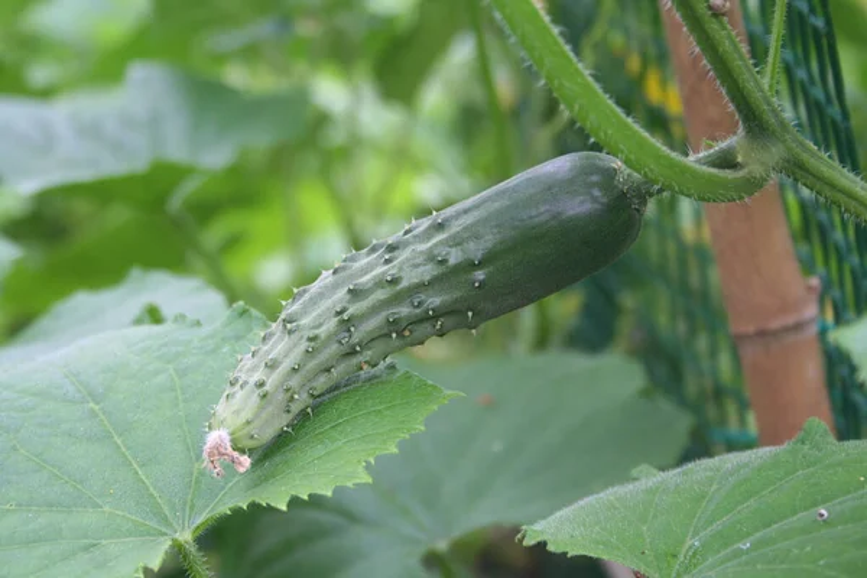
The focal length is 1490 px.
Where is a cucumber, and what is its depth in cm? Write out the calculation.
Position in the image: (431, 286)
Opposite edges: (210, 421), (630, 174)
Size in the image = √((630 - 210)² + (421 - 174)²) = 487 px
Actual size ≈ 13.0 cm
Distance = focal length · actual size / size in the image = 1490 · 13.0 / 487 = 39.8 cm
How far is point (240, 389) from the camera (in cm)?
38.9
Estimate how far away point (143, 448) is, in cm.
41.1
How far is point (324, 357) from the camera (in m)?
0.393
